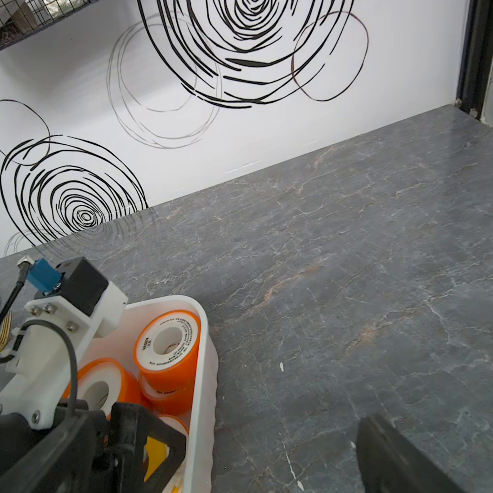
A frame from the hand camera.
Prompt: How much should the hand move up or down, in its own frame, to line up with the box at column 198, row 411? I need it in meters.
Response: Down by 0.100 meters.

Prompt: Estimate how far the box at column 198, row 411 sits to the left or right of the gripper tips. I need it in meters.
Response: Left by 0.020 meters.

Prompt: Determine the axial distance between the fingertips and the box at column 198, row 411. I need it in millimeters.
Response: 85 millimeters.

